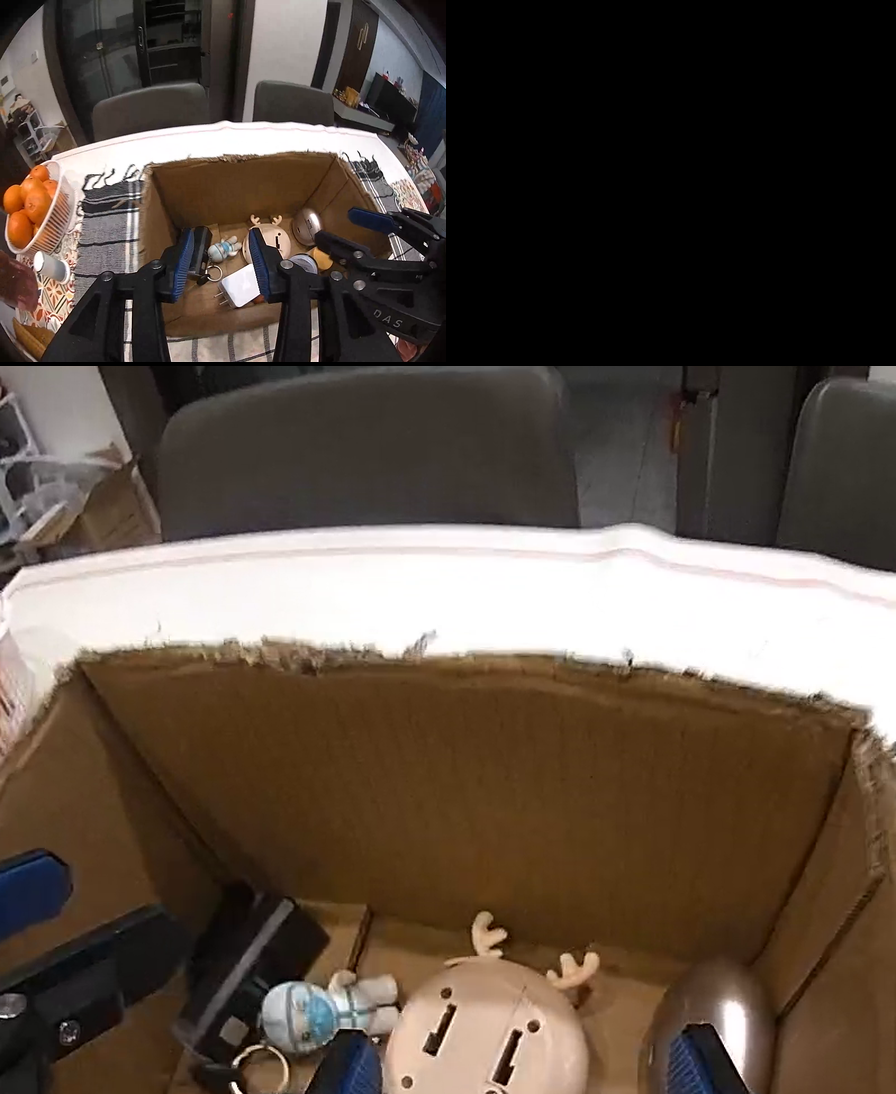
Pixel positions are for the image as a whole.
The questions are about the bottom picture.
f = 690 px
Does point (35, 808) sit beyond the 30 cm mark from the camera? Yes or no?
No
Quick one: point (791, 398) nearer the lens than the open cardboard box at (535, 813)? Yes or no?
No
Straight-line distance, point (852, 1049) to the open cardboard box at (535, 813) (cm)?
10.9
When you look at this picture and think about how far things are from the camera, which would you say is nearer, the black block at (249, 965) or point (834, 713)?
point (834, 713)
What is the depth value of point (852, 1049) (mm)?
113
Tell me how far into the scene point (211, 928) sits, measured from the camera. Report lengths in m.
0.275
